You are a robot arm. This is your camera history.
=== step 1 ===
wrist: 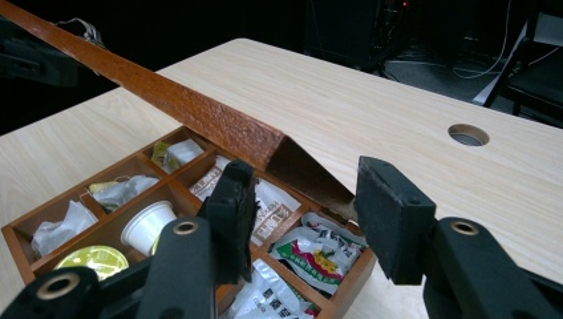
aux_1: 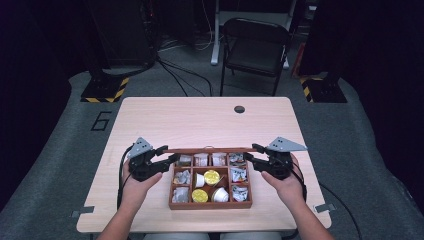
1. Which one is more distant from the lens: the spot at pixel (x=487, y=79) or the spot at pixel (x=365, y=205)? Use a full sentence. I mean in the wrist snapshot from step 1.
From the camera's viewpoint, the farther of the spot at pixel (x=487, y=79) and the spot at pixel (x=365, y=205) is the spot at pixel (x=487, y=79).
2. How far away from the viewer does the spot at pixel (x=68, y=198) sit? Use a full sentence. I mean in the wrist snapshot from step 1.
The distance from the camera to the spot at pixel (x=68, y=198) is 27.4cm.
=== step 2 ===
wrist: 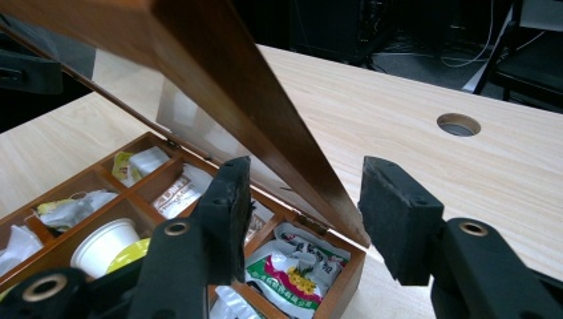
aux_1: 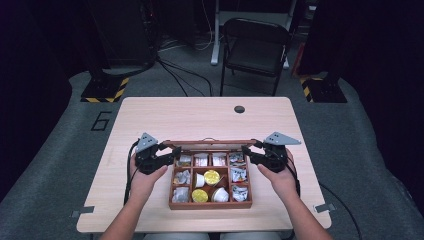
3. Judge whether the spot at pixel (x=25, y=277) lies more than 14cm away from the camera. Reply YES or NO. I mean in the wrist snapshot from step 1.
YES
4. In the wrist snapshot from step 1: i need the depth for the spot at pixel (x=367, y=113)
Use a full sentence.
The distance from the camera to the spot at pixel (x=367, y=113) is 43.8cm.
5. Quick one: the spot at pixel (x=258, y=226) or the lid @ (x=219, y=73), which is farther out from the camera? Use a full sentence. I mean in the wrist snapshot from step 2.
Ranking the lid @ (x=219, y=73) and the spot at pixel (x=258, y=226) by depth, the farther comes out as the spot at pixel (x=258, y=226).
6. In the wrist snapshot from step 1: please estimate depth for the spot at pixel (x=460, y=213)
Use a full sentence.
The spot at pixel (x=460, y=213) has a depth from the camera of 29.7cm.
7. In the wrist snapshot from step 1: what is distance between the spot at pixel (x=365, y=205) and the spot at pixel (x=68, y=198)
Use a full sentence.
As the crow flies, the spot at pixel (x=365, y=205) to the spot at pixel (x=68, y=198) is 29.6cm.
